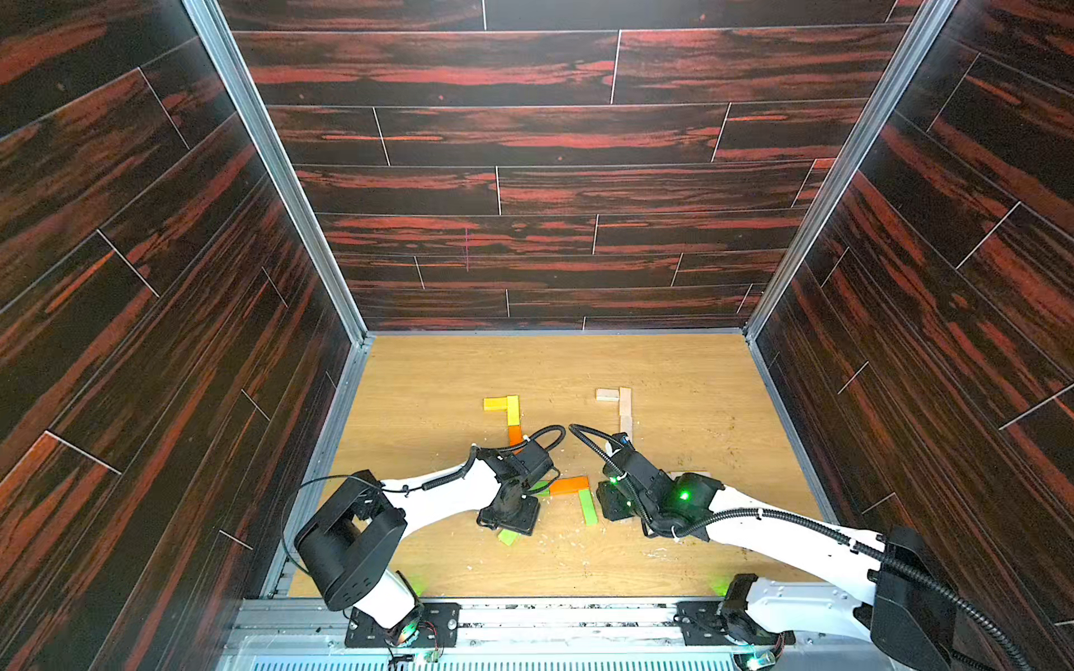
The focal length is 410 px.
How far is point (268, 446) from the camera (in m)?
0.855
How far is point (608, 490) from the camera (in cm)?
72.1
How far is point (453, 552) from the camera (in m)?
0.836
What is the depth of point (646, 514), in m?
0.610
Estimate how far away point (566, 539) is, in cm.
85.1
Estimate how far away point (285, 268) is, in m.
0.912
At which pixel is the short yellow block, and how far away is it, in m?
(492, 405), 1.035 m
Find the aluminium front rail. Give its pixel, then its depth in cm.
(497, 635), 74.0 cm
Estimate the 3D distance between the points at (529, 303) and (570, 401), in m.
0.305
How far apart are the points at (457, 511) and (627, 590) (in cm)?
43.4
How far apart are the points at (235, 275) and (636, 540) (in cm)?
92.9
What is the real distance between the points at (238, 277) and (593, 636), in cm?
92.4
